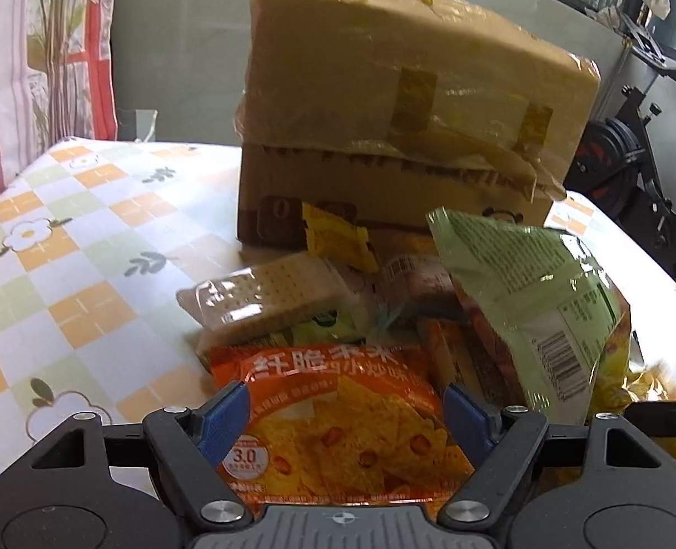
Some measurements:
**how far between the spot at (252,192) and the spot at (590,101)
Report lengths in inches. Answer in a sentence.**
The Euclidean distance from the spot at (252,192) to the spot at (590,101) measures 11.8 inches.

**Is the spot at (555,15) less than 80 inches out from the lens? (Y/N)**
Y

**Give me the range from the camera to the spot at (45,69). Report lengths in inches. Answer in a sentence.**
Along the camera's viewing axis, the spot at (45,69) is 17.6 inches out.

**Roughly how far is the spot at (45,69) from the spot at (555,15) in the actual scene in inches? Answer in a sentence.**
A straight line from the spot at (45,69) to the spot at (555,15) would be 70.7 inches long.

